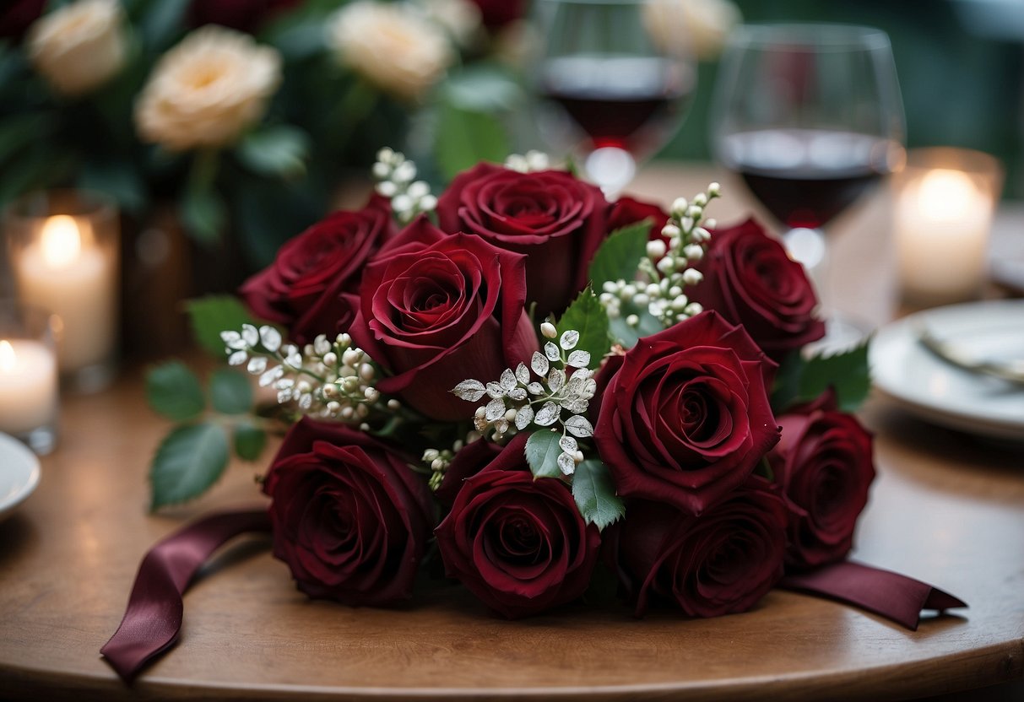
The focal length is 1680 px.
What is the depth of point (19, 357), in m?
0.81
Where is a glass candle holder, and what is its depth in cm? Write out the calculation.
Location: (944, 224)
Endpoints: (934, 305), (955, 149)
Size in the image = sqrt((955 - 934)**2 + (305 - 149)**2) = 157 px
Physical size ~ 9.6 cm
Distance = focal length * physical size / size in the image = 1680 * 9.6 / 157 = 102.7 cm
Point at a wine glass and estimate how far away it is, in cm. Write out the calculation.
Location: (810, 131)
Endpoints: (798, 27), (828, 346)
Size in the image = sqrt((828 - 798)**2 + (346 - 27)**2) = 320 px
Physical size ~ 17.0 cm
Distance = focal length * physical size / size in the image = 1680 * 17.0 / 320 = 89.2 cm
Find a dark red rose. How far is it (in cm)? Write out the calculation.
Location: (686, 413)
Endpoints: (639, 495), (735, 327)
Size in the image = sqrt((735 - 639)**2 + (495 - 327)**2) = 193 px
Physical size ~ 7.2 cm
Distance = focal length * physical size / size in the image = 1680 * 7.2 / 193 = 62.7 cm
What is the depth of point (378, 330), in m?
0.63
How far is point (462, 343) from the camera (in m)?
0.63
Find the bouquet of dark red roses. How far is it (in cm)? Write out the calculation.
Location: (548, 400)
Endpoints: (230, 354), (870, 441)
Size in the image = sqrt((870 - 230)**2 + (441 - 354)**2) = 646 px
Physical size ~ 25.3 cm
Distance = focal length * physical size / size in the image = 1680 * 25.3 / 646 = 65.8 cm
